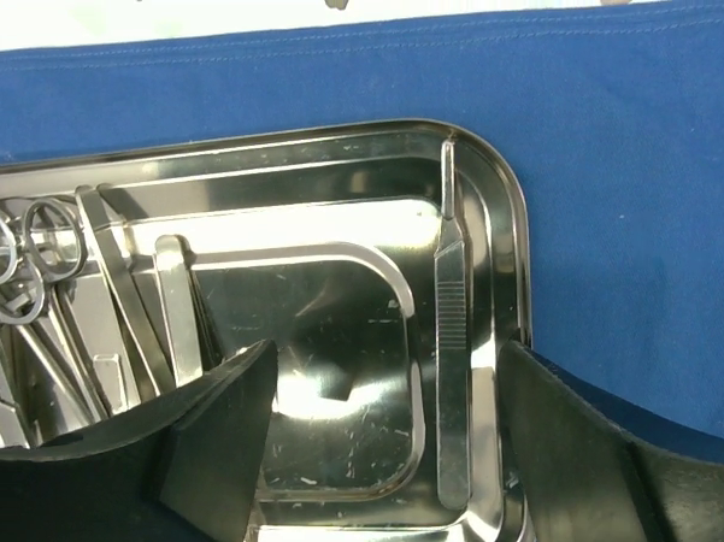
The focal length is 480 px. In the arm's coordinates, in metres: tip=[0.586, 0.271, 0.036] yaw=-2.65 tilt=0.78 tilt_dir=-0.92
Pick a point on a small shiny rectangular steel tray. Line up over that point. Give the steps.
Small shiny rectangular steel tray: at (308, 228)
Going straight down, the gripper lands at: (392, 346)
Gap right in the image ≈ -0.028 m
Gap up in the image ≈ 0.040 m
Image right, in the arm's axes = (cos(yaw), sin(yaw)) = (cos(-2.65), sin(-2.65)) = (-0.882, -0.472)
Image up, in the arm's axes = (-sin(yaw), cos(yaw)) = (0.472, -0.882)
Move = gap right · image right + gap up · image up = -0.028 · (-0.882, -0.472) + 0.040 · (0.472, -0.882) = (0.044, -0.022) m
Goal = tip + move = (0.586, 0.271) + (0.044, -0.022) = (0.630, 0.249) m
Distance to move = √(0.044² + (-0.022)²) = 0.049 m
Already lined up (within 0.02 m)? 0.049 ≥ 0.02, so no
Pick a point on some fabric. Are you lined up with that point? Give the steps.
Fabric: at (625, 113)
Going straight down, the gripper lands at: (392, 346)
Gap right in the image ≈ 0.069 m
Gap up in the image ≈ 0.072 m
Image right, in the arm's axes = (cos(yaw), sin(yaw)) = (cos(-2.65), sin(-2.65)) = (-0.882, -0.472)
Image up, in the arm's axes = (-sin(yaw), cos(yaw)) = (0.472, -0.882)
Move = gap right · image right + gap up · image up = 0.069 · (-0.882, -0.472) + 0.072 · (0.472, -0.882) = (-0.027, -0.096) m
Goal = tip + move = (0.586, 0.271) + (-0.027, -0.096) = (0.559, 0.175) m
Distance to move = √((-0.027)² + (-0.096)²) = 0.100 m
Lined up (within 0.02 m)? 0.100 ≥ 0.02, so no
